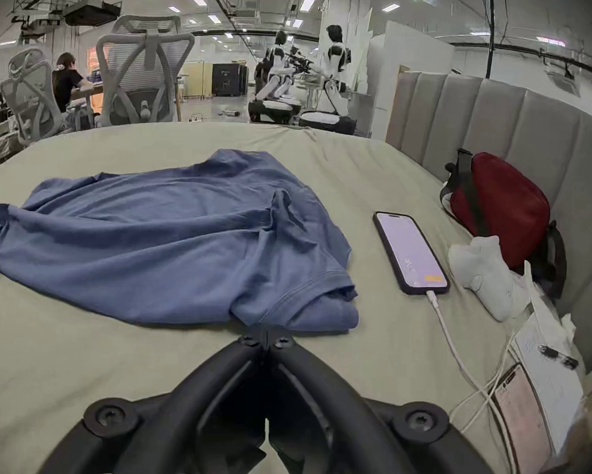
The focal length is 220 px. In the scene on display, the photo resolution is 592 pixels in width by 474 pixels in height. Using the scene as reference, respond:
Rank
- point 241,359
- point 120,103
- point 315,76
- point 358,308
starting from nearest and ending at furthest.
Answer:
point 241,359, point 358,308, point 120,103, point 315,76

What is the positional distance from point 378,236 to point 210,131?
2.162ft

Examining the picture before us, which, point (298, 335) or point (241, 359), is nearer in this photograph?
point (241, 359)

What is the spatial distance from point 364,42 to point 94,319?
12.951 feet

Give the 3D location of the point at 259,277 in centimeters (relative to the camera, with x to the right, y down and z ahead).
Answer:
(-3.3, 3.8, 20.5)

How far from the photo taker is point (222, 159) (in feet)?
1.27

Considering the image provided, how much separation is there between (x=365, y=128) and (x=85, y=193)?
10.394ft

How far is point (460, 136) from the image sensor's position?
48.4 centimetres

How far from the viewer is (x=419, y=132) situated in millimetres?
671

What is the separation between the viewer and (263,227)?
0.26 meters

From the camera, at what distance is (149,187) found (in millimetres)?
305

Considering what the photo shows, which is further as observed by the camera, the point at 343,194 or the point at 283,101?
the point at 283,101

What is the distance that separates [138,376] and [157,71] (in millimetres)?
1244

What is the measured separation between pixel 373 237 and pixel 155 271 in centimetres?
27.9

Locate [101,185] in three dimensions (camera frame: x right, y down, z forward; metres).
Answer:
(-0.343, -0.089, 0.290)

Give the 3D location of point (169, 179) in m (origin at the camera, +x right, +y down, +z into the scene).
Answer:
(-0.217, -0.099, 0.336)

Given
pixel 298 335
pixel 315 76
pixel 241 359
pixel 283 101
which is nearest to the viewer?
pixel 241 359

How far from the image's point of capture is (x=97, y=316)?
0.15 m

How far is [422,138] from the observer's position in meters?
0.66

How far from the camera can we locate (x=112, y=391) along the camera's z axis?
0.341ft

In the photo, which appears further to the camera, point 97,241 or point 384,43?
point 384,43

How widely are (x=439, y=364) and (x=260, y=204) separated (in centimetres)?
29.6

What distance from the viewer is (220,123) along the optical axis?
0.80 m
